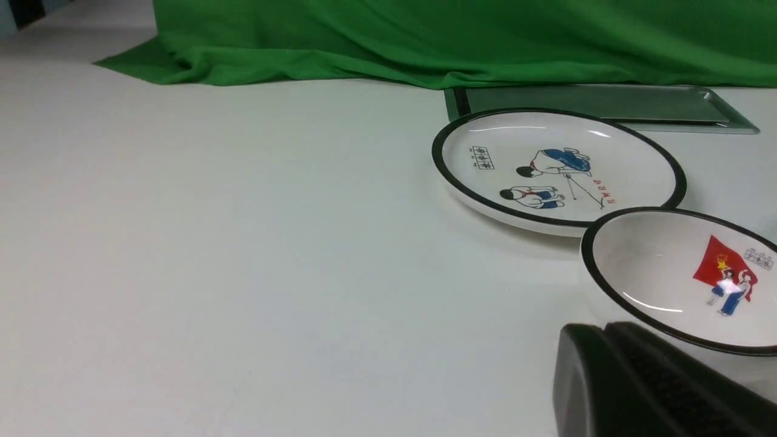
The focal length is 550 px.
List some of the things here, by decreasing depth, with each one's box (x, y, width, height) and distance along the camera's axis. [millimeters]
1. green cloth: [97, 0, 680, 89]; 607 mm
2. green tray: [445, 84, 314, 50]; 569 mm
3. white plate: [432, 109, 254, 128]; 449 mm
4. white bowl: [580, 208, 197, 175]; 317 mm

